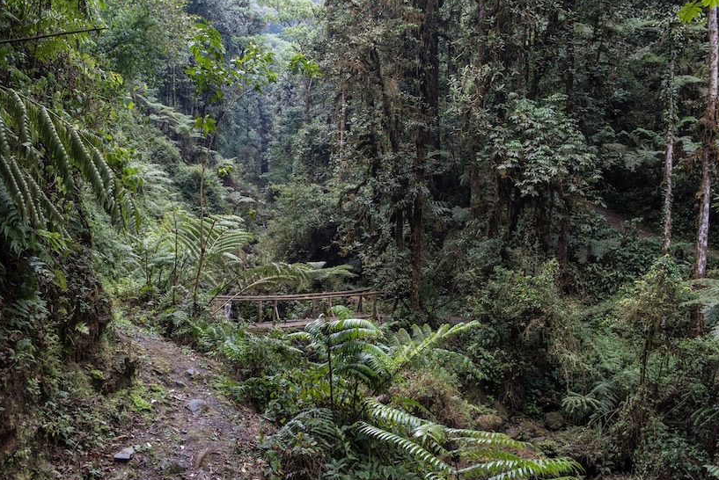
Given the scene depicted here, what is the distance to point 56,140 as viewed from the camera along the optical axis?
125 inches

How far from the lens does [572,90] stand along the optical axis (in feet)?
45.1

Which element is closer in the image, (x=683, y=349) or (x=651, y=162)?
(x=683, y=349)

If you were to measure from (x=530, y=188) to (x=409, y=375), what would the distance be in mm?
5893

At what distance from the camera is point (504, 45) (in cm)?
1251

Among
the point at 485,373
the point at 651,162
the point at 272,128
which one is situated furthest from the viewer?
the point at 272,128

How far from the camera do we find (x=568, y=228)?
40.1 feet

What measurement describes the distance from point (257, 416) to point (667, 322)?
6.66 m

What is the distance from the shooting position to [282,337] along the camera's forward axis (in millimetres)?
6907

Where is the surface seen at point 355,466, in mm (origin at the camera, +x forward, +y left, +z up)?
(4754, 36, -2284)

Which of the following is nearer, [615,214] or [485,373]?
[485,373]

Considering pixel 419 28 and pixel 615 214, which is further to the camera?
pixel 615 214

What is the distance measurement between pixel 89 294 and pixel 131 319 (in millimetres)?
2432

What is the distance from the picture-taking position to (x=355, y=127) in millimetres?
12548

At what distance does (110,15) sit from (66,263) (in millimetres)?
8196

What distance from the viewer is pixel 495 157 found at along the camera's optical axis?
40.3 feet

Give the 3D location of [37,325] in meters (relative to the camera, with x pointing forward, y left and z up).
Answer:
(3.60, 2.48, -0.66)

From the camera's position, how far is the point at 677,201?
15.6 metres

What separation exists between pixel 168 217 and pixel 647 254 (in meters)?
13.0

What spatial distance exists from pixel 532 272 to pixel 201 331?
298 inches

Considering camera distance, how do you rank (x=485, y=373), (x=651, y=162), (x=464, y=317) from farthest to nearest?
1. (x=651, y=162)
2. (x=464, y=317)
3. (x=485, y=373)

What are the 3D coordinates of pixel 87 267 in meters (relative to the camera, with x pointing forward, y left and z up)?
(4.58, 2.65, -0.27)

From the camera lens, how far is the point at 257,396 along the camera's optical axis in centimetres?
565
